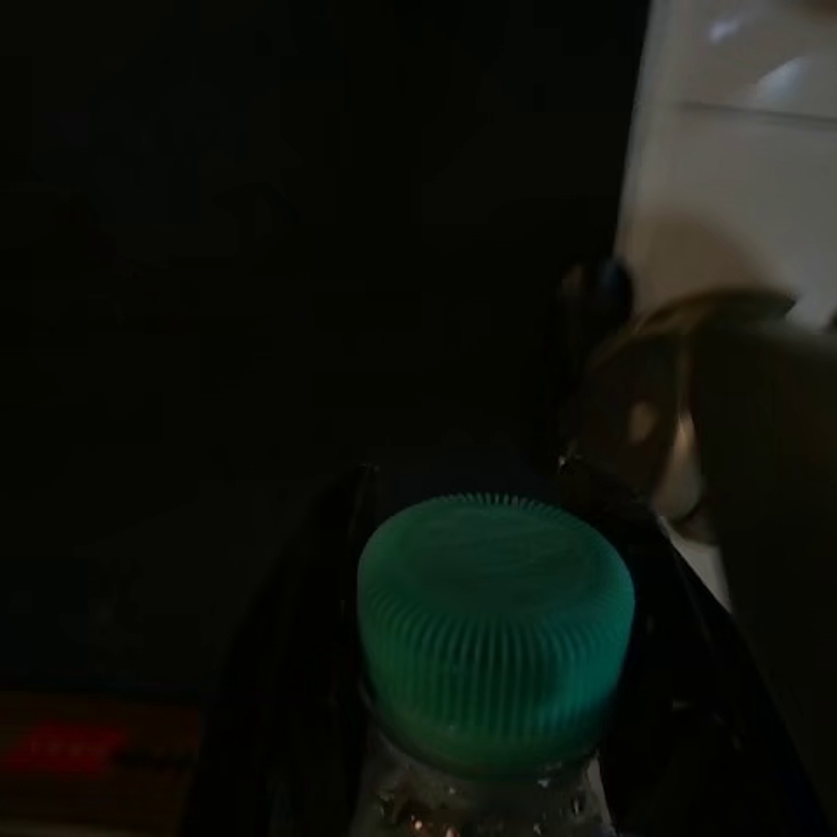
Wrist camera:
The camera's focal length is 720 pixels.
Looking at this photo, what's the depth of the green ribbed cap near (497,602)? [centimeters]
6.7 cm

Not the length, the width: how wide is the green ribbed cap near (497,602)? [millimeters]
26 mm

